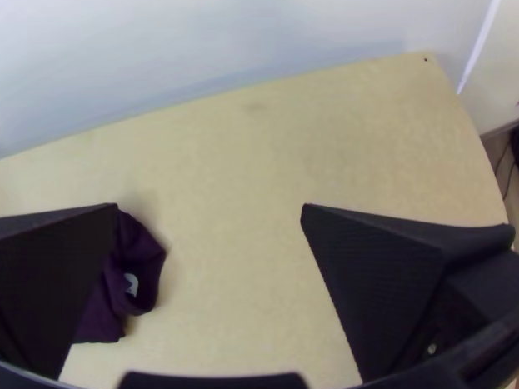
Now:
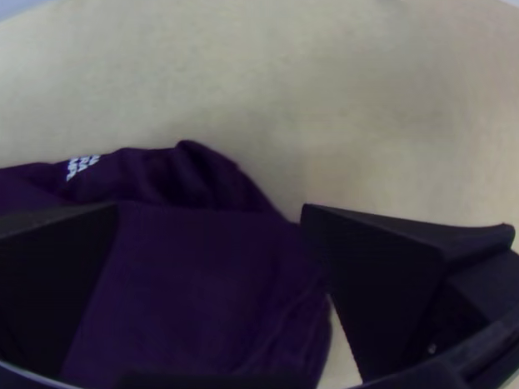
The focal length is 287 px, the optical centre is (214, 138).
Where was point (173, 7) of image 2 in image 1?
[135, 139]
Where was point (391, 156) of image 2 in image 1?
[241, 205]
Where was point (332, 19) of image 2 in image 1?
[213, 132]
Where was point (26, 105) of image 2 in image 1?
[65, 192]
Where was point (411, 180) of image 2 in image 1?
[257, 218]
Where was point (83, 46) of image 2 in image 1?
[94, 161]
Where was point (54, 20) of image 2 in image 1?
[79, 145]
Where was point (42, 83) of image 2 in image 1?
[74, 181]
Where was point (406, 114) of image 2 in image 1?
[254, 179]
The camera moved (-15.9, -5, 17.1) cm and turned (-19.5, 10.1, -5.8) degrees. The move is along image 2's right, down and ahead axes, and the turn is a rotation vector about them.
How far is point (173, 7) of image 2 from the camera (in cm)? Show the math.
In image 1: (135, 139)
Lens distortion: too large to triangulate
Depth ~ 22.3 cm
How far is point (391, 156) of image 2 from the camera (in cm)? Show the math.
In image 1: (241, 205)
Lens distortion: too large to triangulate
Depth ~ 18.0 cm
